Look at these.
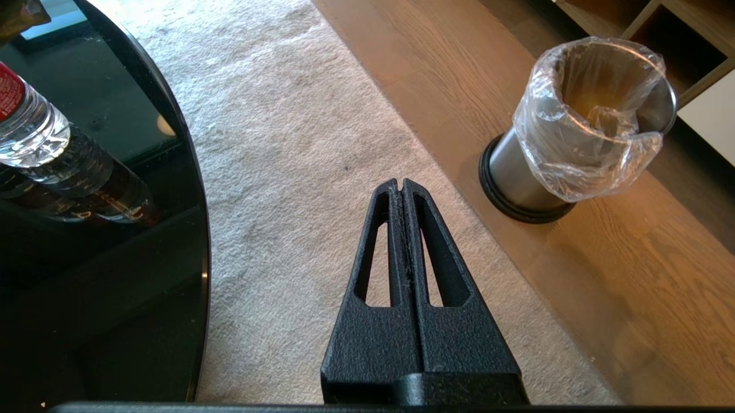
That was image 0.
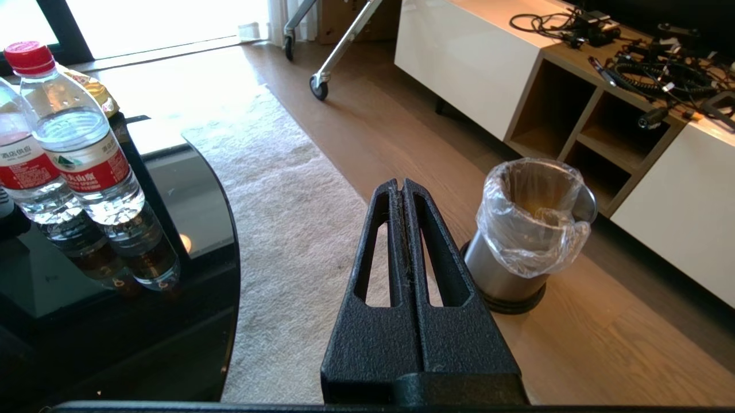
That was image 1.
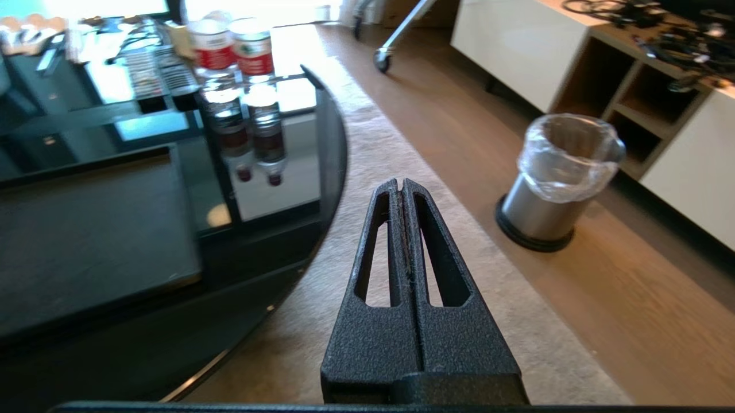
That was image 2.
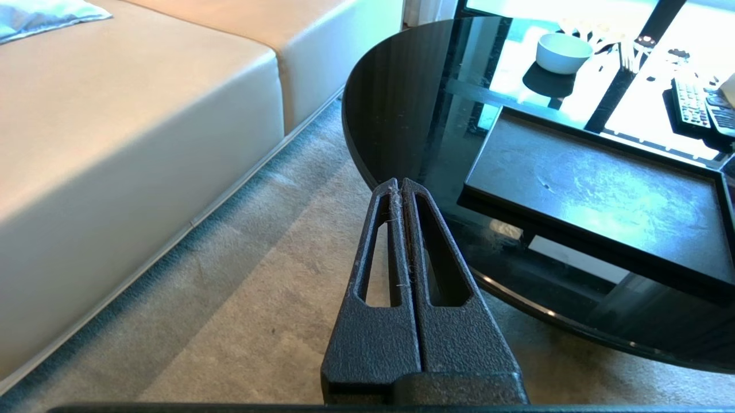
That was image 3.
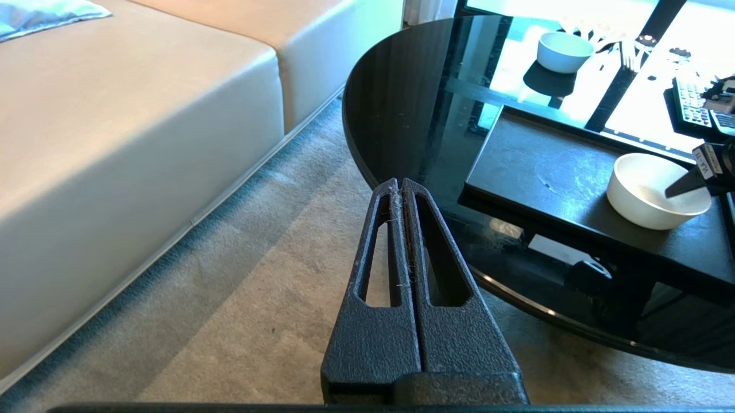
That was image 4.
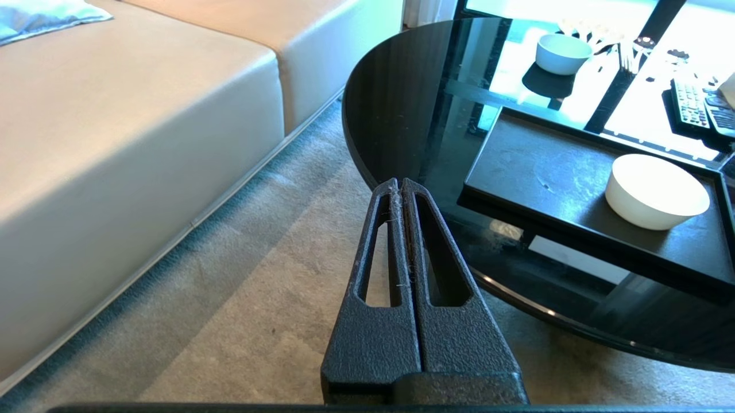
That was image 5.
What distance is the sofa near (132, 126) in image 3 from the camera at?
Close to 24.7 inches.
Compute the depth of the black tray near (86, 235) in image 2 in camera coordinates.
14.2 inches.
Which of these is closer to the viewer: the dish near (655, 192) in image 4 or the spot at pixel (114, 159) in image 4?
The dish near (655, 192) in image 4 is closer.
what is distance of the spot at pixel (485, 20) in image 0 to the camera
Close to 40.3 inches.
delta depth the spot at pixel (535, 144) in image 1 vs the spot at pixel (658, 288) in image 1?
Roughly 6.6 inches.
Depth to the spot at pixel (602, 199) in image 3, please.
Estimated at 20.7 inches.
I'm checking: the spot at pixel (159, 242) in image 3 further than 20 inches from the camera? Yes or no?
yes
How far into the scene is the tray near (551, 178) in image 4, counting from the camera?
21.6 inches, roughly.
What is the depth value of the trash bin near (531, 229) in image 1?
Somewhere near 26.8 inches.
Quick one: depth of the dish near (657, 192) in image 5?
Its depth is about 19.2 inches.
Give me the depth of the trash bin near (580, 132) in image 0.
Close to 20.8 inches.
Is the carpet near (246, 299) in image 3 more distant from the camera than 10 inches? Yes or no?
yes
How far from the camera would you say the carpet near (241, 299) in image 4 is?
Roughly 34.7 inches.
